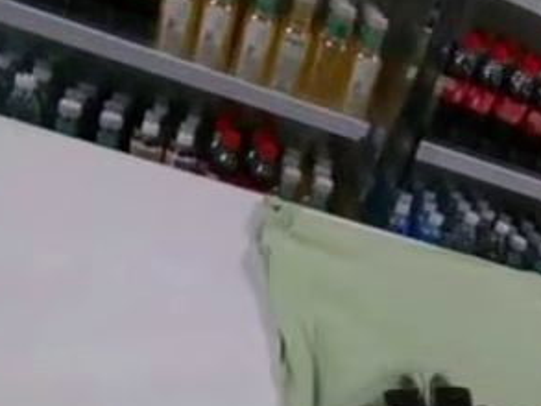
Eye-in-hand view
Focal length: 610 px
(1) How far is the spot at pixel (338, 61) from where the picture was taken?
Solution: About 1.22 meters.
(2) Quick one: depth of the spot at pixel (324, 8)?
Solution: About 1.24 meters.
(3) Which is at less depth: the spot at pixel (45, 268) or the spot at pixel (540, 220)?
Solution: The spot at pixel (45, 268).
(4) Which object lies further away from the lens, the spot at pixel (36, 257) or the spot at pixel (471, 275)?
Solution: The spot at pixel (471, 275).
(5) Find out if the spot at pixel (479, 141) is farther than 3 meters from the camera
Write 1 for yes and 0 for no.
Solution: 0
